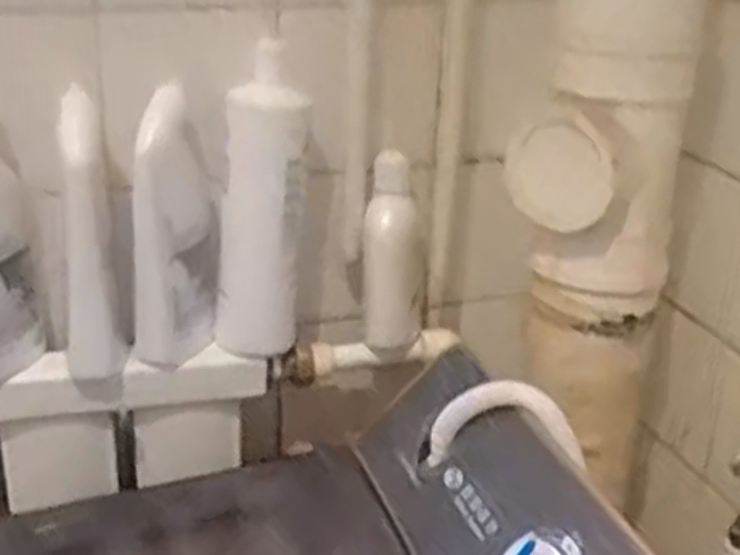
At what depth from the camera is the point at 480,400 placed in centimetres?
77.9

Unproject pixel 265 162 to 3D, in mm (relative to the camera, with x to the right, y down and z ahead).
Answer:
(-88, -97, 840)

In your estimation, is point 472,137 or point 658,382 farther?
point 658,382

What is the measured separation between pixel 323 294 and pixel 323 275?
0.066ft

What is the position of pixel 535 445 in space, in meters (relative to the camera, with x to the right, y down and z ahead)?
(0.124, 0.126, 0.750)

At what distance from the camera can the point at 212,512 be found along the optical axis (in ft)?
2.93

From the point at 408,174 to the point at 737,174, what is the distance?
1.053ft

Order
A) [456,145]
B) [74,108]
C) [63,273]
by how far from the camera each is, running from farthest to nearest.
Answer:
1. [456,145]
2. [63,273]
3. [74,108]

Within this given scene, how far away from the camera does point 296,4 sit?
0.88 metres

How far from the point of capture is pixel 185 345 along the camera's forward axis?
90.0cm

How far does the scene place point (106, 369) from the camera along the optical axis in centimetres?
87.8

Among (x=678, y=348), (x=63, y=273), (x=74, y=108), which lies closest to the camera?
(x=74, y=108)

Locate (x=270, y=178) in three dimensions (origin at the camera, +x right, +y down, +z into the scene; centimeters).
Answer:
(-8.5, -8.4, 84.8)

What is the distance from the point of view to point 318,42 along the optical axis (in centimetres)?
89.9

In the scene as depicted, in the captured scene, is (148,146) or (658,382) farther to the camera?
(658,382)

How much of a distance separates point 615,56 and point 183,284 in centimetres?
40.2

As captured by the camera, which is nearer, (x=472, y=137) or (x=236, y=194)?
(x=236, y=194)

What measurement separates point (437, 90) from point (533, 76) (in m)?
0.12

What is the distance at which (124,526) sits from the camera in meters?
0.87

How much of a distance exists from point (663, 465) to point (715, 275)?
23.3 centimetres

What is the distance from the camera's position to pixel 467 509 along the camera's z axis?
2.417 ft

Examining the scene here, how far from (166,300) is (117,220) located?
84mm

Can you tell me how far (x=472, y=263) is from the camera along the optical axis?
3.395 ft
